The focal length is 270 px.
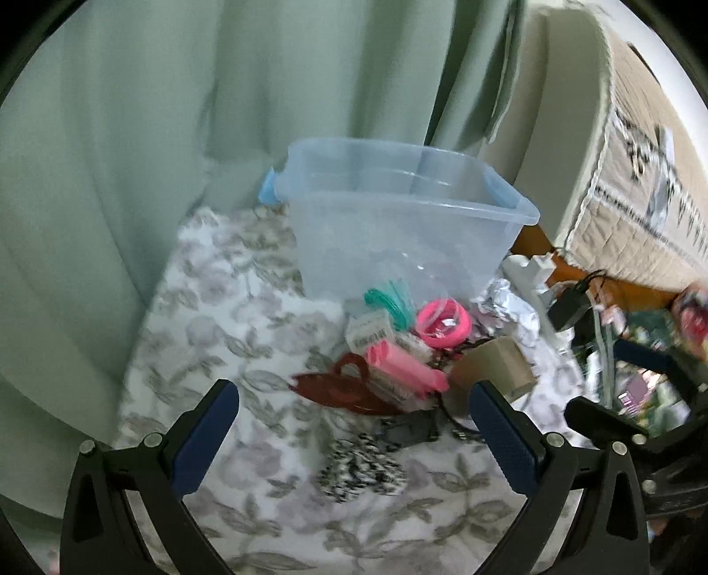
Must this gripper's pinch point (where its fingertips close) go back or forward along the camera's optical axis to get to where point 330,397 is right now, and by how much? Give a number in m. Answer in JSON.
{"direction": "forward", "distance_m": 0.136}

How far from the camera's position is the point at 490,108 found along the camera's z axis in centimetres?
35.3

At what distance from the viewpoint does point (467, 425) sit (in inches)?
10.18

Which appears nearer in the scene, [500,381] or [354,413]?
[500,381]

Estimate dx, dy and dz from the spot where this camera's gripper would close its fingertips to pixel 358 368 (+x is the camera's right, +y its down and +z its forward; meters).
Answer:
(0.006, 0.023, 0.111)

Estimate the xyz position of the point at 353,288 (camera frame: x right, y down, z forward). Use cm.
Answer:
(0.1, -2.0, 34.2)

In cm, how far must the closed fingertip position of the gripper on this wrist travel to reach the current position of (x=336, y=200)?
15.9

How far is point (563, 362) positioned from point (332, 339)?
0.351 metres

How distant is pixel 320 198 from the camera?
0.739 ft

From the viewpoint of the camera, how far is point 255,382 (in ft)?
0.906

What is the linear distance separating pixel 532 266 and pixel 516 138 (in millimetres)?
269

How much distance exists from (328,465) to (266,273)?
0.277 m

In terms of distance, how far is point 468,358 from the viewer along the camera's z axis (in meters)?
0.248

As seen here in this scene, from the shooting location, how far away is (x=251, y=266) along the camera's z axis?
0.394 metres

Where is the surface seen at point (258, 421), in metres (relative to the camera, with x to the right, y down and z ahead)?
(-0.096, 0.120, 0.248)

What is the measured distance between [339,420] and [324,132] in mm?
423

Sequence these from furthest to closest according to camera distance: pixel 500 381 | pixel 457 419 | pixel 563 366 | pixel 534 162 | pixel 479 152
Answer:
pixel 479 152
pixel 534 162
pixel 563 366
pixel 457 419
pixel 500 381

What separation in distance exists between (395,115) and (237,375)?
0.431 m

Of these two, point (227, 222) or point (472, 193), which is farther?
point (227, 222)

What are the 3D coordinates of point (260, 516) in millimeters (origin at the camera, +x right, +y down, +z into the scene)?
(-84, 196, 183)

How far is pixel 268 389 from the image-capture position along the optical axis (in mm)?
273

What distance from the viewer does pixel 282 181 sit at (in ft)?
0.795

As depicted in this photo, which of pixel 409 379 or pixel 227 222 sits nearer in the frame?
pixel 409 379

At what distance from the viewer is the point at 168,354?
282 mm

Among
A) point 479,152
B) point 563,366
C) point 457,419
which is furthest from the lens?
point 479,152

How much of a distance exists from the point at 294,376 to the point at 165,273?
0.956ft

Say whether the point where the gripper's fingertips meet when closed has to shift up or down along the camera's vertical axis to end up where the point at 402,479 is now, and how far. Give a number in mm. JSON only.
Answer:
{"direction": "down", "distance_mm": 128}
